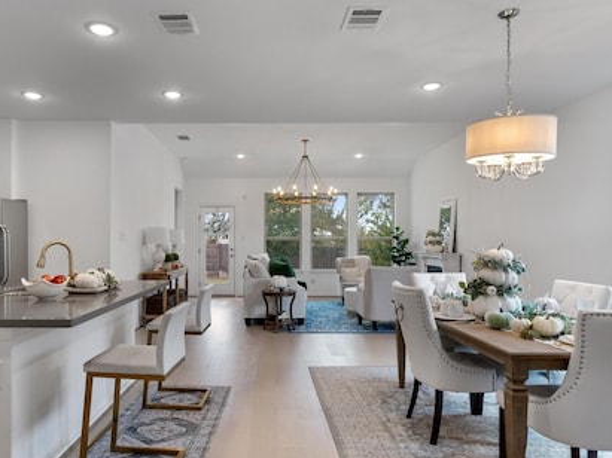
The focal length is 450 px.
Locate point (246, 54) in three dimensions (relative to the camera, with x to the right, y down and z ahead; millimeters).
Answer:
(-454, -1293, 3368)

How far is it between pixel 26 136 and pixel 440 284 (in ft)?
16.0

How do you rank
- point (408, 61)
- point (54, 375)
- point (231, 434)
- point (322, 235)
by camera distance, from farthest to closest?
point (322, 235), point (408, 61), point (231, 434), point (54, 375)

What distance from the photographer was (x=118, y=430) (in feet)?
9.29

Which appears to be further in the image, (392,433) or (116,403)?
(392,433)

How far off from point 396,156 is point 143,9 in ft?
24.1

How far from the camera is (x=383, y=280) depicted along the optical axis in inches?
254

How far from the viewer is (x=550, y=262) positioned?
5301 mm

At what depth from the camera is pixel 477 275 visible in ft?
10.2

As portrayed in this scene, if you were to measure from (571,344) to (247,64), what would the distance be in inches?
112

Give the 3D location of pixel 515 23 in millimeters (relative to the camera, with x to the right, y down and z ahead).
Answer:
(1304, -1295, 3056)

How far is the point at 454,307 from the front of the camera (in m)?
3.12

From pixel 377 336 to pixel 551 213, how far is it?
2.49 meters

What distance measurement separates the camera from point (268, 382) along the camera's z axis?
3960 millimetres

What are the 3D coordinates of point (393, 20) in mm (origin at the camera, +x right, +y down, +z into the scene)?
(532, -1300, 2940)

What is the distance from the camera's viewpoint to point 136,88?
4.03 metres

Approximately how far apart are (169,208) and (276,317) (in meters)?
3.56

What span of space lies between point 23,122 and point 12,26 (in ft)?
8.90

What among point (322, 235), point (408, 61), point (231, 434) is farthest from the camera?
point (322, 235)

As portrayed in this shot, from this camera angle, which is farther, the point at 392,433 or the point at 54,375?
the point at 392,433

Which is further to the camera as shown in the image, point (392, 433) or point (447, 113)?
point (447, 113)

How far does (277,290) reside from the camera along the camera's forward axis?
636 cm

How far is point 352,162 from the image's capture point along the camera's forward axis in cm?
987
